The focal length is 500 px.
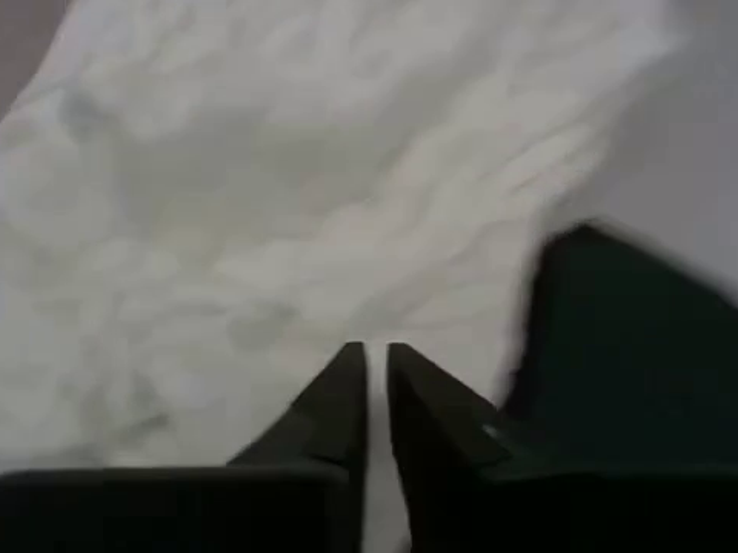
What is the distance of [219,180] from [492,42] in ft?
0.394

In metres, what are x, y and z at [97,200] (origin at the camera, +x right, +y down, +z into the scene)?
(-0.094, -0.026, 0.165)

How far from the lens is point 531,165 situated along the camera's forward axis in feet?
0.610

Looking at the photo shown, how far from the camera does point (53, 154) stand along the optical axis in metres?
0.165

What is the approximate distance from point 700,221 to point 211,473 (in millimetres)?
218

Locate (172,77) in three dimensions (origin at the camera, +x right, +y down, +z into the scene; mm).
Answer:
(-72, -73, 177)

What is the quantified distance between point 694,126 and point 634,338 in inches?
4.02

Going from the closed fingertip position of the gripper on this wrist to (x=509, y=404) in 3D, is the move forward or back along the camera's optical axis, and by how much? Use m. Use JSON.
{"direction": "forward", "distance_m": 0.054}

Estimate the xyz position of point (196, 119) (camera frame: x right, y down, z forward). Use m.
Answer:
(-0.061, -0.055, 0.171)

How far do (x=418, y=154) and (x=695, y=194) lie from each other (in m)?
0.113

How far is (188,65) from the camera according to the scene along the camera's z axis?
0.589ft

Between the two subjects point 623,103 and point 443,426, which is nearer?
point 443,426

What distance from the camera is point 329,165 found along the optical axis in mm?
176

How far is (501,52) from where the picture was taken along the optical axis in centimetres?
19.9

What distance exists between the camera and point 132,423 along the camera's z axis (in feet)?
0.480

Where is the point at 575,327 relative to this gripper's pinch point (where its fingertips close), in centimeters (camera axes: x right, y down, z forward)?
(6.9, -0.2, 6.6)

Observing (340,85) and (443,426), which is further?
(340,85)

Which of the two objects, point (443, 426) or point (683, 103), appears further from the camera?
point (683, 103)

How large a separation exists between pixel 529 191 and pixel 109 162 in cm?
14.8

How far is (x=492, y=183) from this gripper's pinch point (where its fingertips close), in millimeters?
99

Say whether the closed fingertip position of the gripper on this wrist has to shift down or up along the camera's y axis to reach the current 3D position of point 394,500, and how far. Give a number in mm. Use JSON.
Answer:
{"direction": "down", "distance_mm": 46}

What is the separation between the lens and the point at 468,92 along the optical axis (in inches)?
7.56

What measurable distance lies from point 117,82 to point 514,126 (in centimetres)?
14.7

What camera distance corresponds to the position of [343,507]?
3.8 centimetres

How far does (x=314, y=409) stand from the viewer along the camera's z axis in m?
0.073
